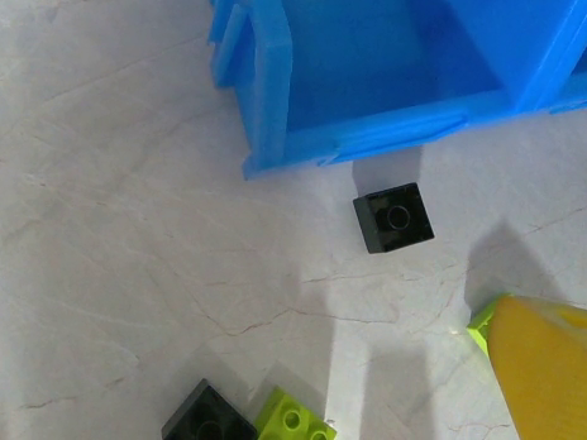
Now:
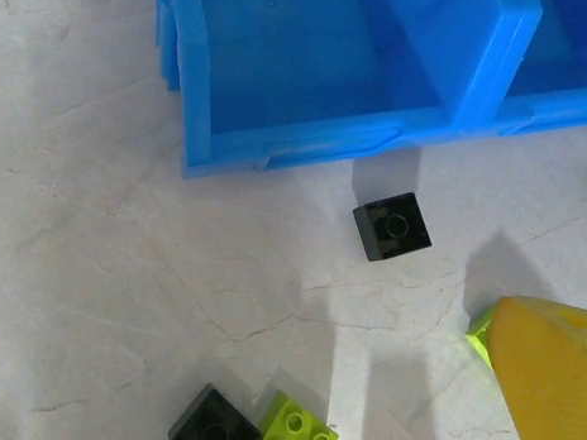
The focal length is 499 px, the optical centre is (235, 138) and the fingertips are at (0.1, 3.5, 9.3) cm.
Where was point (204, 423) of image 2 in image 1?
[199, 420]
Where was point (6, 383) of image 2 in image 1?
out of view
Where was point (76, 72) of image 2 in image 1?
[65, 56]
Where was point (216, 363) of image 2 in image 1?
[212, 358]
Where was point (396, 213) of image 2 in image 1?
[398, 204]
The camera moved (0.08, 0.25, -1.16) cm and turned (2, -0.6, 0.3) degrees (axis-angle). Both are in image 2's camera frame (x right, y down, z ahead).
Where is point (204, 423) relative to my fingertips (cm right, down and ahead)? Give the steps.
In image 1: (199, 420)
Lens distortion: small
Without the rotation = (199, 420) rotated by (-2, 0.6, -0.3) degrees = (205, 443)
Parallax in y = 443 − 423 = 20 px
Pixels from centre = 443 − 138 = 305 px
Depth = (focal length × move down − pixels from centre × move ahead) / parallax = (499 × 0.25 − 305 × (-1.16)) / 20 = (124.75 − (-353.8)) / 20 = 478.55 / 20 = 23.9 cm
Right of the camera ≈ -1.5 cm
Down from the camera ≈ 13.8 cm
Offset = (right, down, depth) − fingertips = (-1.5, 13.8, 23.9) − (0.1, 3.5, 9.3) = (-1.6, 10.3, 14.6) cm
Between the fingers? no
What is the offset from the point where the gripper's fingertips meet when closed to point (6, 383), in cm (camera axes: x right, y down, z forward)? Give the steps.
In image 1: out of view, so can't triangulate
Depth ≈ 24.4 cm
Right of the camera ≈ -11.3 cm
Down from the camera ≈ 12.2 cm
Offset = (right, down, depth) − fingertips = (-11.3, 12.2, 24.4) − (0.1, 3.5, 9.3) = (-11.4, 8.7, 15.1) cm
Between the fingers? no
